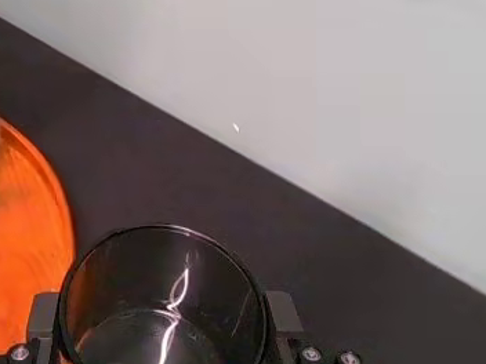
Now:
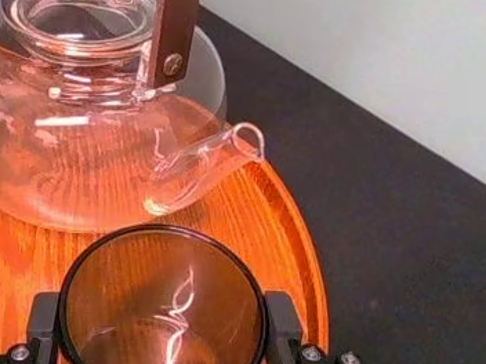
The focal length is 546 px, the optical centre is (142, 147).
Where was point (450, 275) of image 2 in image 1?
[185, 216]
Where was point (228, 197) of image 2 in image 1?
[14, 186]
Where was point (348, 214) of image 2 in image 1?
[112, 183]
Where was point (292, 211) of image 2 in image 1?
[60, 189]
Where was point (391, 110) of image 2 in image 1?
[156, 94]
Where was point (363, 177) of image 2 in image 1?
[128, 151]
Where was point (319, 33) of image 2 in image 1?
[95, 36]
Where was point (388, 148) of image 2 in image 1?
[152, 125]
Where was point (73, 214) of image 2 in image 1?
out of view
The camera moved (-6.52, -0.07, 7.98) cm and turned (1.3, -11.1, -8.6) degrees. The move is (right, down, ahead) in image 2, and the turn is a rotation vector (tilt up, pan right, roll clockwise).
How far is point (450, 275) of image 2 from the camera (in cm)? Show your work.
In image 1: (185, 216)
Lens distortion: small
With the camera's turn undone = (185, 216) rotated by (-1.3, 11.1, 8.6) degrees = (282, 245)
Shift in x = 282 - 450 = -168 px
Pixels from centre = 282 - 142 = 140 px
Depth = (focal length × move right - pixels from centre × move ahead) / shift = (546 × (-6.52) - 140 × 7.98) / (-168) = (-3559.92 - 1117.2) / (-168) = -4677.12 / (-168) = 27.8 cm
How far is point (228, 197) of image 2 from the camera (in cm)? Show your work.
In image 1: (14, 186)
Lens distortion: small
With the camera's turn undone = (14, 186) rotated by (-1.3, 11.1, 8.6) degrees = (116, 186)
Shift in x = 116 - 228 = -112 px
Pixels from centre = 116 - 142 = -26 px
Depth = (focal length × move right - pixels from centre × move ahead) / shift = (546 × (-6.52) - (-26) × 7.98) / (-112) = (-3559.92 - (-207.48)) / (-112) = -3352.44 / (-112) = 29.9 cm
